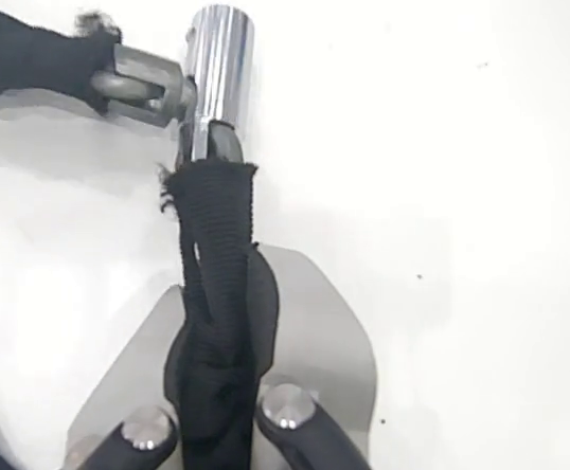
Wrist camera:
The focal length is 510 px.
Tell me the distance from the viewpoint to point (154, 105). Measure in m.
0.125 m
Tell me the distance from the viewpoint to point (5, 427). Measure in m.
0.127 m
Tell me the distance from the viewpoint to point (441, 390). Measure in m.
0.150 m
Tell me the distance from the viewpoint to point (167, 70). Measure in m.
0.125 m
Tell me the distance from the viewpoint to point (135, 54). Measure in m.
0.123 m
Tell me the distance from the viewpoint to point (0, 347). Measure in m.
0.130 m
